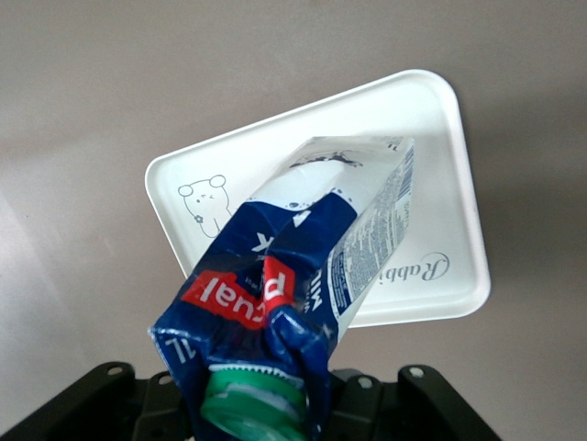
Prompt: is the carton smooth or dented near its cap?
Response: it's dented and crumpled near the cap.

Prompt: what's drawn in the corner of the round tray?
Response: the tray's rectangular, with a cartoon animal

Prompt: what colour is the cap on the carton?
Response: the cap is green.

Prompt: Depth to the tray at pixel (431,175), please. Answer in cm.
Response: 29.5 centimetres.

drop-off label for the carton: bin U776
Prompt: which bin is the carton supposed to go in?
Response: it should go in bin U776.

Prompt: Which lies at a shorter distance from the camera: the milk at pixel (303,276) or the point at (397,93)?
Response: The milk at pixel (303,276).

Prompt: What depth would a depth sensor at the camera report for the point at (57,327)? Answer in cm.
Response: 54.6 centimetres.

